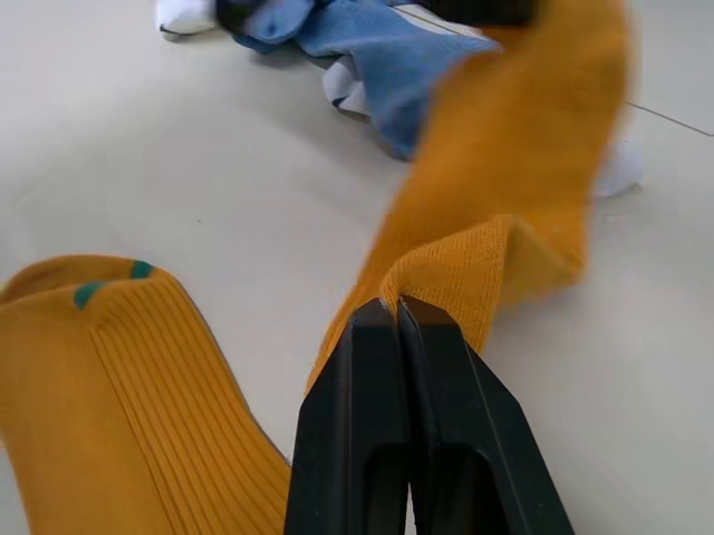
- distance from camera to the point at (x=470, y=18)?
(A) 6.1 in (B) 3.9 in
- (A) 6.1 in
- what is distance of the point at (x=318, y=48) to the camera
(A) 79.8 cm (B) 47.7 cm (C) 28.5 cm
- (C) 28.5 cm
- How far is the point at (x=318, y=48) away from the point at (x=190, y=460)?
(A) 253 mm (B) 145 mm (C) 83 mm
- (A) 253 mm
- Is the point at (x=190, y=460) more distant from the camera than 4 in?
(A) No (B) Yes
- (B) Yes
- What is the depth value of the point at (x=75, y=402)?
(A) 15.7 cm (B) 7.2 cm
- (A) 15.7 cm
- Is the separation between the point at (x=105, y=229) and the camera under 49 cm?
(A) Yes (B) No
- (A) Yes
